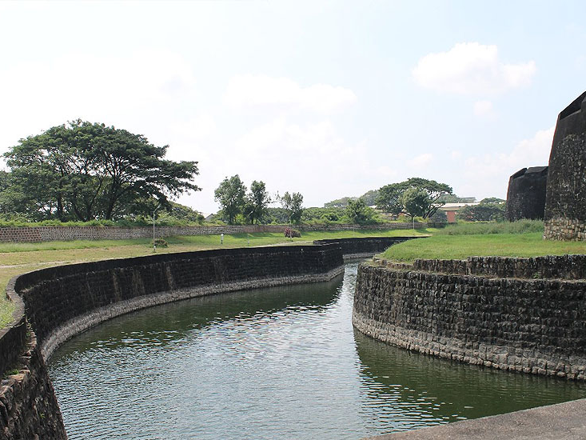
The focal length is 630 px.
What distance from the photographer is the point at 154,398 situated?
17789 millimetres

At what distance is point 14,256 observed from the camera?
3869 centimetres

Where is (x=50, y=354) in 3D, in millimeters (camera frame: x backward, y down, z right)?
(-22343, 4794, -8620)

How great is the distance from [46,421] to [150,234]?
5092cm

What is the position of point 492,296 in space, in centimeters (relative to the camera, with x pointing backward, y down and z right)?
(-1928, 234, 610)

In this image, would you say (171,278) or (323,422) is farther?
(171,278)

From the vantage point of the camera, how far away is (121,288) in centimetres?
3361

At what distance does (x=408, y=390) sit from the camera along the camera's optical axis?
1848cm

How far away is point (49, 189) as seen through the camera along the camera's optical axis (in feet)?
194

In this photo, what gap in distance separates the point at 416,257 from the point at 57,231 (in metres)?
36.8

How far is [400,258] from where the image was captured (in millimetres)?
26790

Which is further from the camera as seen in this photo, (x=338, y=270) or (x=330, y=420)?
(x=338, y=270)

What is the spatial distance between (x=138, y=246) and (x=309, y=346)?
31.8 meters

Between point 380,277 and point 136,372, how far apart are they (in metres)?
10.3

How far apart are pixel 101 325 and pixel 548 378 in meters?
20.0

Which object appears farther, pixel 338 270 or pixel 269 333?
pixel 338 270

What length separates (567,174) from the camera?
23332 mm

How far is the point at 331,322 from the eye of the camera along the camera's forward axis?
30.5 meters

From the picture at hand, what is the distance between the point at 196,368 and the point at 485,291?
9.81 m

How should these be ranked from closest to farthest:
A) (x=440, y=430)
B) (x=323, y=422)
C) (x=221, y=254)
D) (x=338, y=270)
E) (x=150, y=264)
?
(x=440, y=430), (x=323, y=422), (x=150, y=264), (x=221, y=254), (x=338, y=270)

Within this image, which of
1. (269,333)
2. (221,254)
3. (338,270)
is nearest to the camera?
(269,333)

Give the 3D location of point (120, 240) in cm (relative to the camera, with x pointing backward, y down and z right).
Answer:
(-5669, 184, -1559)

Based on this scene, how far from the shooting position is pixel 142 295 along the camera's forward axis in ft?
118
